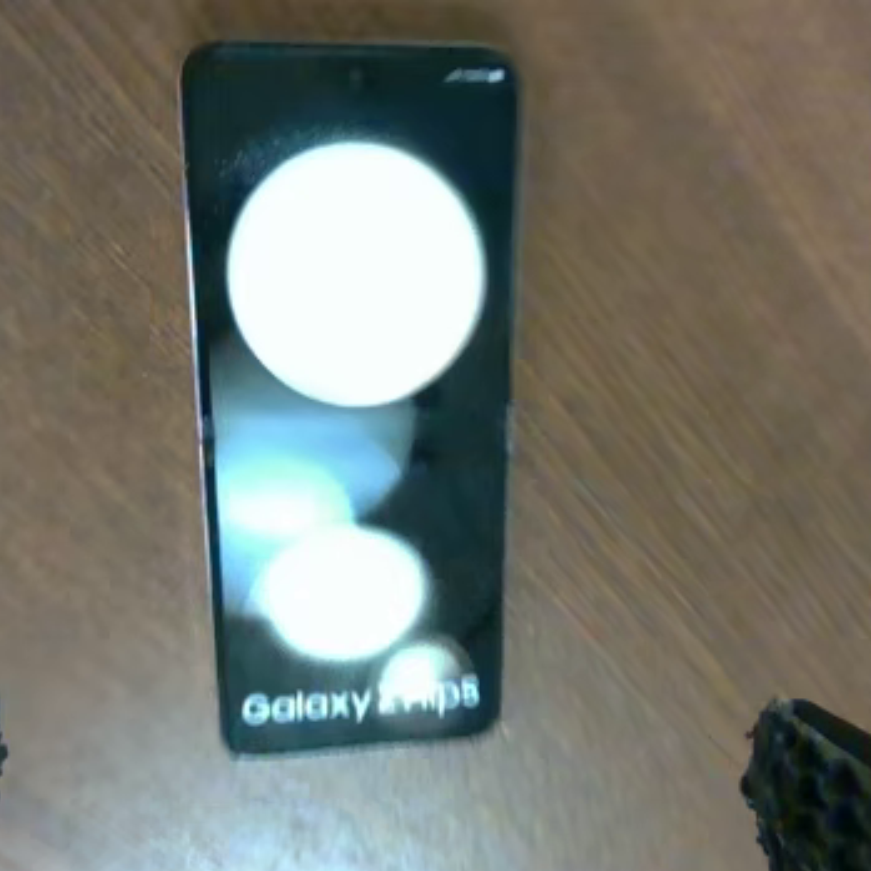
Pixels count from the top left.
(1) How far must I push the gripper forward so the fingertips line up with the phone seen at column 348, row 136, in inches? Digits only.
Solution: 4.5
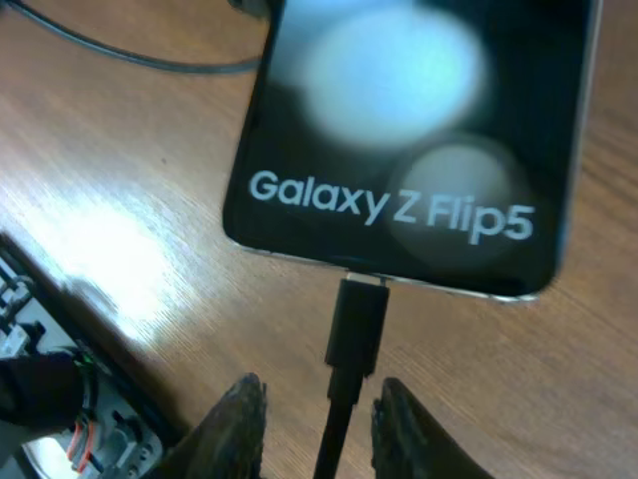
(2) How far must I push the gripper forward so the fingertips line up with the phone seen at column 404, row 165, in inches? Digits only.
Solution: 0.6
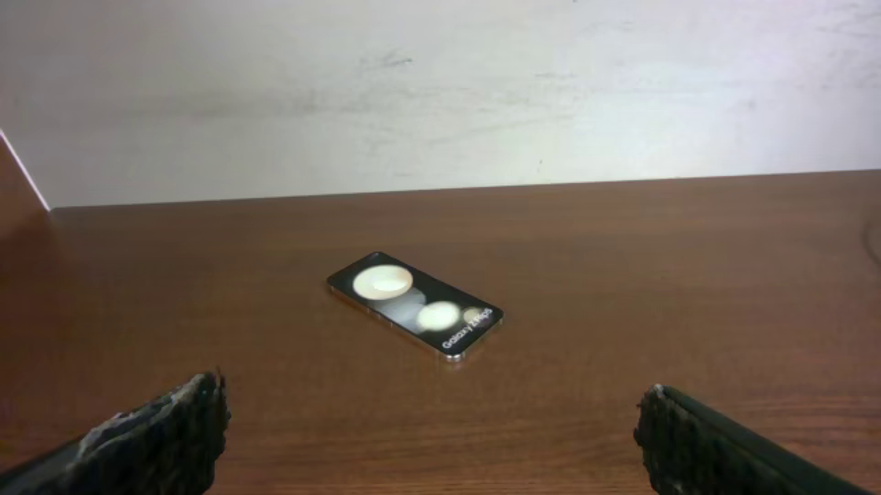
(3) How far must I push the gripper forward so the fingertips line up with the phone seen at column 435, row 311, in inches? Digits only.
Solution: 9.8
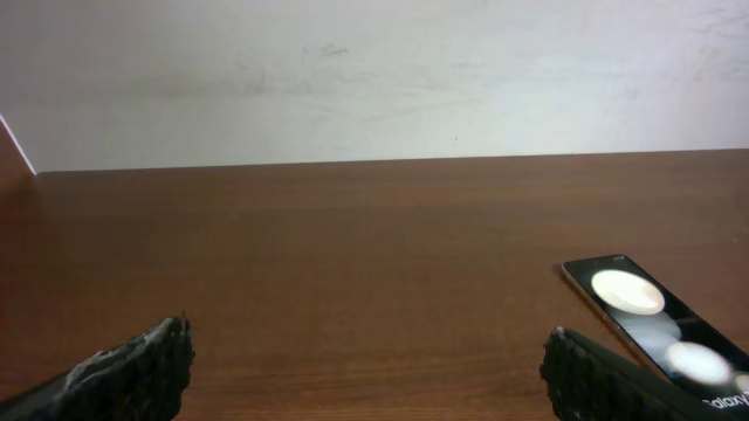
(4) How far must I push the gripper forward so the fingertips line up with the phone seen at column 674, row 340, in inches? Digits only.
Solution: 5.7
